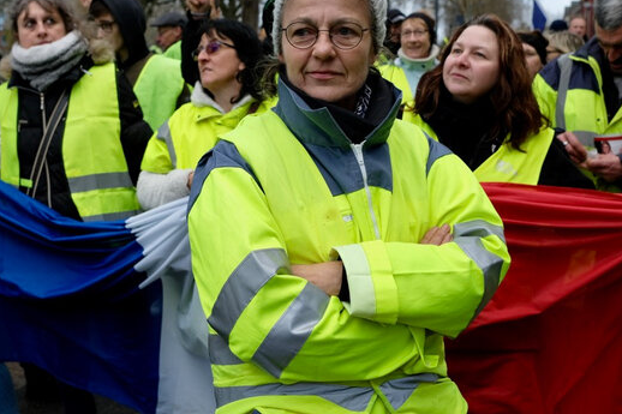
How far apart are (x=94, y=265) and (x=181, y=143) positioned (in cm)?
64

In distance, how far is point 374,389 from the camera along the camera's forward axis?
1747 mm

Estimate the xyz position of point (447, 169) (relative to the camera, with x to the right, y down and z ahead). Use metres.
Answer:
(0.35, -0.09, 2.02)

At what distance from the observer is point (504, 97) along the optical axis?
298cm

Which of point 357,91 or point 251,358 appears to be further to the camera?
point 357,91

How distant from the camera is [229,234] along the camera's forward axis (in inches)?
66.5

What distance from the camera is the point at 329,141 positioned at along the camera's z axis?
1.85m

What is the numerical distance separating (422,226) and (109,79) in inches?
83.0

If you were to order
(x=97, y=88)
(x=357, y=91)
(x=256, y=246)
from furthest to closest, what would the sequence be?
(x=97, y=88) → (x=357, y=91) → (x=256, y=246)

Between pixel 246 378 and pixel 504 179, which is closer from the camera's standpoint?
pixel 246 378

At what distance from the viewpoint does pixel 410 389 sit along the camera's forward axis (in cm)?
178

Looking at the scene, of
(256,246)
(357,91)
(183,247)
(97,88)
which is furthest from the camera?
(97,88)

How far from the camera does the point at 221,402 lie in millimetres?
1821

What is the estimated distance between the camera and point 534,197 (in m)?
2.78

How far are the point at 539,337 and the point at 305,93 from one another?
1394mm

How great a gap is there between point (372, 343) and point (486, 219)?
49 centimetres

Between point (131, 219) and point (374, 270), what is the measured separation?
5.24 feet

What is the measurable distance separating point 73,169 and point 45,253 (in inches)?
18.1

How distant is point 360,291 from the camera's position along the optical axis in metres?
1.63

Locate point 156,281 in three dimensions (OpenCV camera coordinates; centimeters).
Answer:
(-62, 30, 312)

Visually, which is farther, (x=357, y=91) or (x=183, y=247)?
(x=183, y=247)

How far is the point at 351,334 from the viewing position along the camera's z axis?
1.65 m

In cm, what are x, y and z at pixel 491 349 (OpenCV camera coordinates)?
(62, 49, 274)
